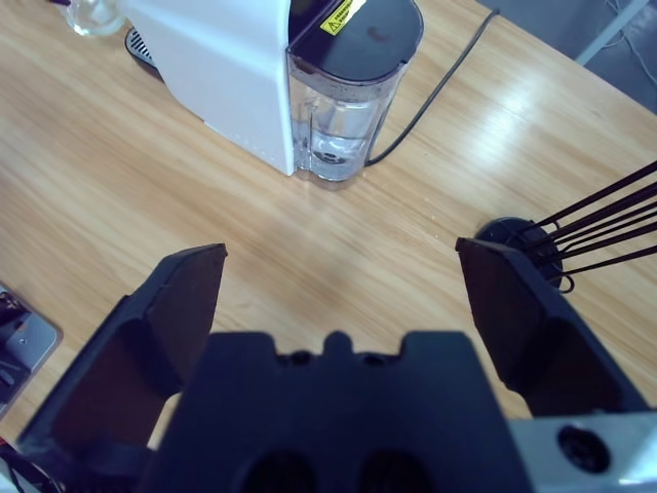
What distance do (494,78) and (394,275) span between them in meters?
0.331

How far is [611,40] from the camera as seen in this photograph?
158.4cm

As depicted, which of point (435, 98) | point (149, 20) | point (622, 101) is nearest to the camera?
point (149, 20)

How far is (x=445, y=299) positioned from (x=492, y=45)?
39.3cm

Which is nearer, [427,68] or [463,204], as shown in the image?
[463,204]

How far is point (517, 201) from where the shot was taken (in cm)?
38.8

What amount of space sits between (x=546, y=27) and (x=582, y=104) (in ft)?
5.535

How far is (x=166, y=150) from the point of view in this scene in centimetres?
35.7

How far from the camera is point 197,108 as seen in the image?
34.7 cm

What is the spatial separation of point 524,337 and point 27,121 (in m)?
0.530

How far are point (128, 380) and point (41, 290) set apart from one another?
1.137ft

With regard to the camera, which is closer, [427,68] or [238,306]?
[238,306]

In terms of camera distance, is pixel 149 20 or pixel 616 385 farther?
pixel 149 20

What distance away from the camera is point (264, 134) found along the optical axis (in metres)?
0.307

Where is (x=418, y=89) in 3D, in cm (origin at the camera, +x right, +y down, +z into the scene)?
(11.1, -23.3, 41.5)

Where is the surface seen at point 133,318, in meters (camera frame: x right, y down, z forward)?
(-0.047, 0.013, 0.070)

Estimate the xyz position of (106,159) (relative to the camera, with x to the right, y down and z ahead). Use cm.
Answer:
(-26.5, -11.6, 34.6)

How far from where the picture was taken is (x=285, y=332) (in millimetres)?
320

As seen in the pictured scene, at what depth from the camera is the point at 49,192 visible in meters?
0.330

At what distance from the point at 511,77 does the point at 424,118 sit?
0.160 m

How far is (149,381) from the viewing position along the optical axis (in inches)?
3.08

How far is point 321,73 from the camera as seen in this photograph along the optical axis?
0.204m

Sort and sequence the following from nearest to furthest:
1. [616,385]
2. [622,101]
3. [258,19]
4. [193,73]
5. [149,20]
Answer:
[616,385], [258,19], [149,20], [193,73], [622,101]
